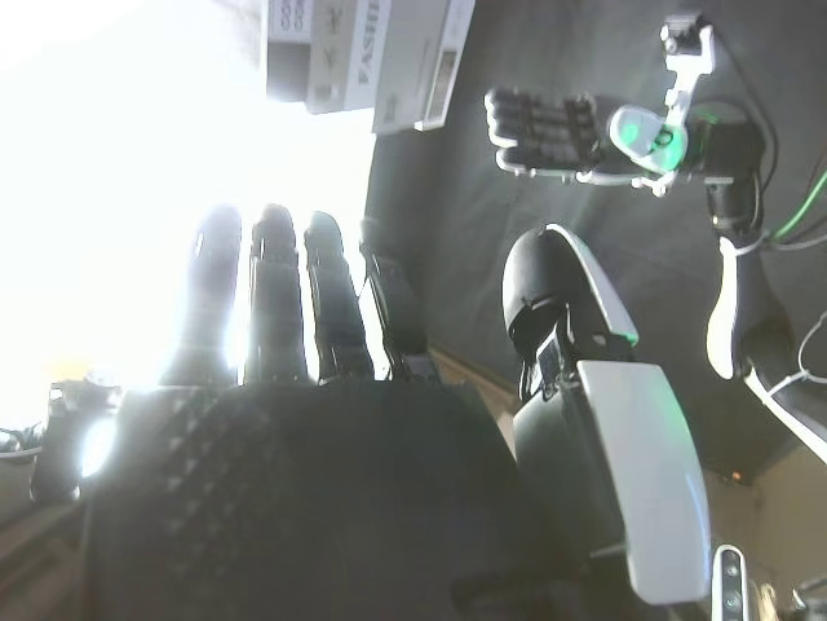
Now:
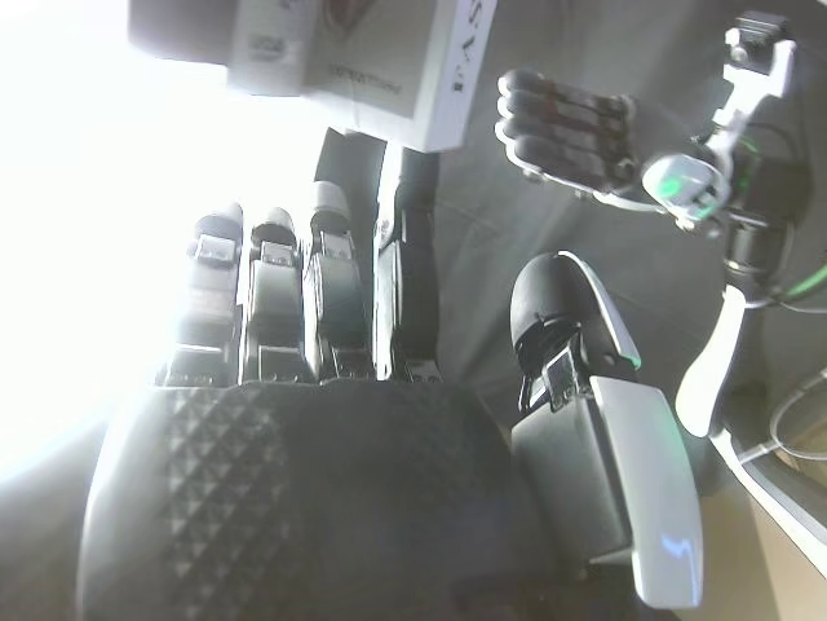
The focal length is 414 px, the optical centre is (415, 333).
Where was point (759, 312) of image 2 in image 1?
[752, 256]
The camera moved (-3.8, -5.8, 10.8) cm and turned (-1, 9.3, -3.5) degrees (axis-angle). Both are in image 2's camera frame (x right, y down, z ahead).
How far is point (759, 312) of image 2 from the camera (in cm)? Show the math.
Match in image 1: (752, 256)
Lens distortion: too large to triangulate
Depth ≈ 41.7 cm
